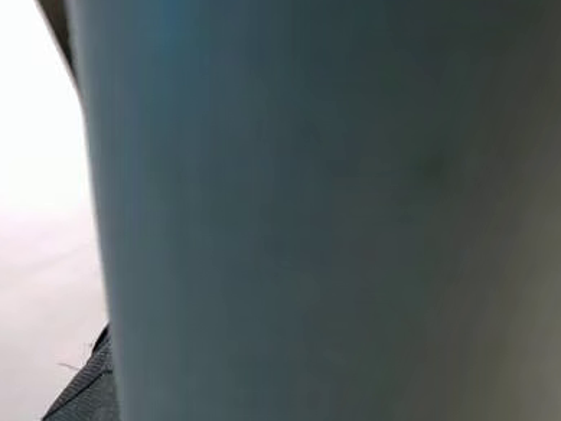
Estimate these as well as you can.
Input: Can you tell how far the spot at x=547, y=154 is from the camera? Round it.
Output: 4 cm.
Input: What's the camera depth reading for the spot at x=522, y=315? Round it.
Output: 5 cm.
Input: What's the length of the vector from the spot at x=486, y=117 to the spot at x=121, y=13? Round it.
Output: 3 cm.
Input: What is the distance between the camera and the spot at x=121, y=13? Round it.
Output: 4 cm.
Input: So how far away from us is the spot at x=465, y=192 in this picture? Round it.
Output: 4 cm.
